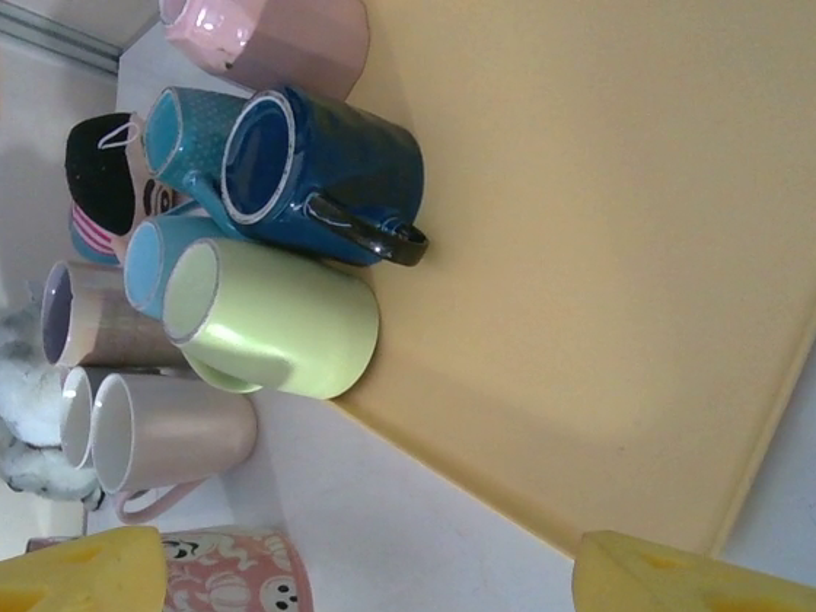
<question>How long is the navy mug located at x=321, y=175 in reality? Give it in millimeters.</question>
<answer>113mm</answer>
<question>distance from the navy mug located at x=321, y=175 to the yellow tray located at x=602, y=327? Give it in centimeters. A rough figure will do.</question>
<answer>15cm</answer>
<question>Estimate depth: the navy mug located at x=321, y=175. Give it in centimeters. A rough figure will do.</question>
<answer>28cm</answer>
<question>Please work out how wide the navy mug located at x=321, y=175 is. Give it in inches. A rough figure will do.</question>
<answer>3in</answer>
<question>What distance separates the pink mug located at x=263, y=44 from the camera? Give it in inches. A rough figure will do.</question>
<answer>13in</answer>
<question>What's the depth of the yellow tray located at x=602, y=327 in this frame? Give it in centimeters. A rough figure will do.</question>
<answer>25cm</answer>
